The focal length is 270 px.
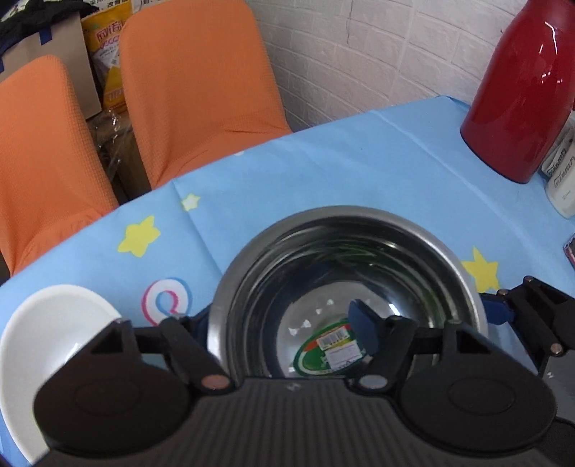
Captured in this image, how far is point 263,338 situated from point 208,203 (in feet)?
0.40

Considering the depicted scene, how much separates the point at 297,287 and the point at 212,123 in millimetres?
585

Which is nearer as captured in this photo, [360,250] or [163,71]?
[360,250]

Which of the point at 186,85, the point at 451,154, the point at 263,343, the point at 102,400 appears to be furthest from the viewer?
the point at 186,85

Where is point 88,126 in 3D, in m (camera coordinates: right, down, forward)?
(-0.637, -0.344, 0.581)

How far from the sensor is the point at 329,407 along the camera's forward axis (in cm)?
5.2

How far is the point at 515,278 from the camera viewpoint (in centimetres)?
18.6

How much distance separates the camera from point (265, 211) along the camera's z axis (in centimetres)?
20.8

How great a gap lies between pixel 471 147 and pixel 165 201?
0.38 m

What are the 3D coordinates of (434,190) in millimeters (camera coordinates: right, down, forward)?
(138, -48, 240)

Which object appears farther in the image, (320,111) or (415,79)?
(320,111)

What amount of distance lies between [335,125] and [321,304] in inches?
8.55

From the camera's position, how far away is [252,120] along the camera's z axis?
65.5cm

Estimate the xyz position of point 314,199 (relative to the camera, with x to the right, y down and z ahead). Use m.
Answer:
(0.015, -0.033, 0.219)

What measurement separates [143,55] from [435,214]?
0.62 m

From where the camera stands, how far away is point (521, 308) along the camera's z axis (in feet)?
0.38

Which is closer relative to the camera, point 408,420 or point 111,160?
point 408,420

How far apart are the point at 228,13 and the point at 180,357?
28.18 inches

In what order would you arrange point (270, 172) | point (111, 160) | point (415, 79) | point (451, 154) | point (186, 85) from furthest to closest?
point (111, 160)
point (186, 85)
point (415, 79)
point (451, 154)
point (270, 172)

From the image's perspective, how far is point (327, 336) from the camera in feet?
0.50

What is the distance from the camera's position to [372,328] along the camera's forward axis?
4.57 inches

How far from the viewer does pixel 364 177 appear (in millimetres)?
240

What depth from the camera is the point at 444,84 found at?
390 millimetres
